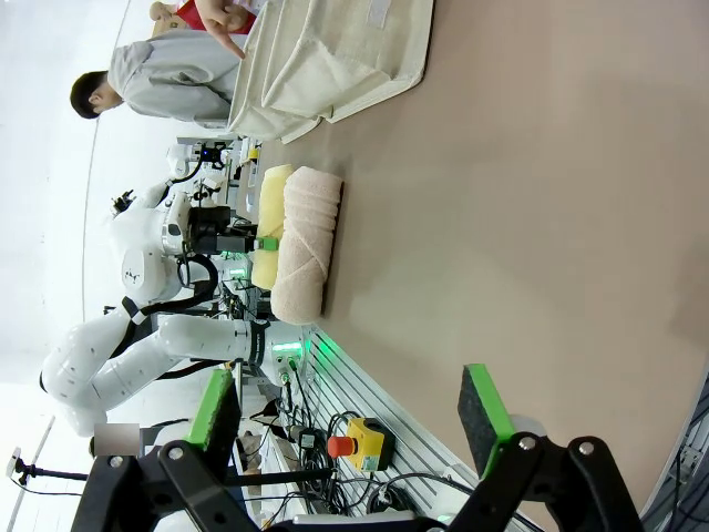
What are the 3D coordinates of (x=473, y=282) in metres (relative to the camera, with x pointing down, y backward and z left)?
(0.006, -0.301, -0.091)

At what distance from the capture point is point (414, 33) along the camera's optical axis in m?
0.368

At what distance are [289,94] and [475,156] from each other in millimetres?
284

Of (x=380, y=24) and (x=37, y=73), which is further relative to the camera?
(x=37, y=73)

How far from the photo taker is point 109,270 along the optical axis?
4.588m

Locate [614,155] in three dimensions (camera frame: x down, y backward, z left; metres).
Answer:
(-0.068, -0.191, -0.149)

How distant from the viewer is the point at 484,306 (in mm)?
288

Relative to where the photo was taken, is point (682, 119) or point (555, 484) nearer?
point (555, 484)

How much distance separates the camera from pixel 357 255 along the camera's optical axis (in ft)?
1.618

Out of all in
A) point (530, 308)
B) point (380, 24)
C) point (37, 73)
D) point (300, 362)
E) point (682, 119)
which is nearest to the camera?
point (682, 119)

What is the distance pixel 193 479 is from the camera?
8.3 centimetres

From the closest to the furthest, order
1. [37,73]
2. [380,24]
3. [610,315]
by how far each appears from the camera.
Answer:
[610,315], [380,24], [37,73]

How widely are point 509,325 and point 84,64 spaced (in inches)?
243.63

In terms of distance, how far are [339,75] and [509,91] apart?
191 mm

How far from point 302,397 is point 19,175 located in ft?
17.525

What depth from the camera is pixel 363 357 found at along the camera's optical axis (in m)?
0.459

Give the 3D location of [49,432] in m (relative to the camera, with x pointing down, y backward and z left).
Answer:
(1.717, -3.184, 3.304)

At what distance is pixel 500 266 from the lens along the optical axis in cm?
27.7

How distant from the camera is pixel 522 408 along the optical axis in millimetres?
245

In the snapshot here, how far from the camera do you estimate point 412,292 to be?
0.379 meters

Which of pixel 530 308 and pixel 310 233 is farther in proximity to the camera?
pixel 310 233

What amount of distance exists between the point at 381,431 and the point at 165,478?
24.71 inches

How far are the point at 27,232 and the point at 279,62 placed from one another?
537.8 cm
